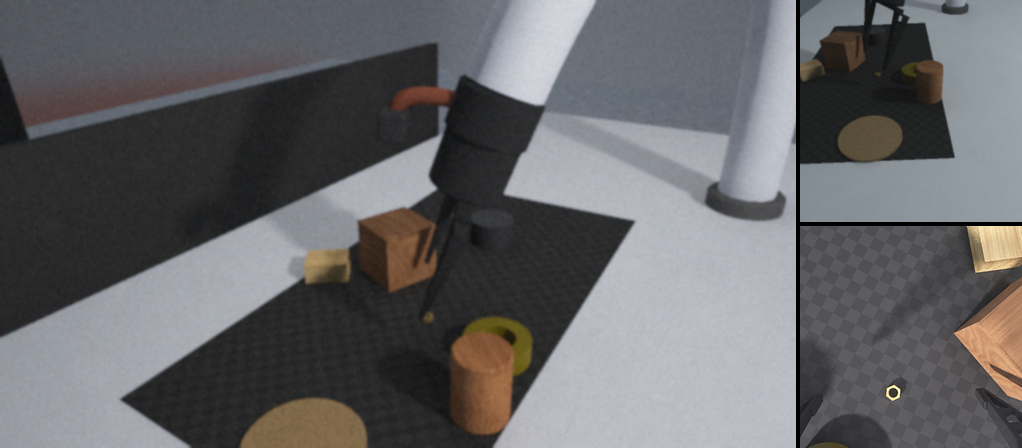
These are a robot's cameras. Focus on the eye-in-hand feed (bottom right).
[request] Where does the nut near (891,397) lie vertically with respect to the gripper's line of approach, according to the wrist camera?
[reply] Down 0.6 inches
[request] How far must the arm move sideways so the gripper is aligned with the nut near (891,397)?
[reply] Left 0.2 inches
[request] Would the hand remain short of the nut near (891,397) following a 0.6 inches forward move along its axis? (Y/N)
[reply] Y
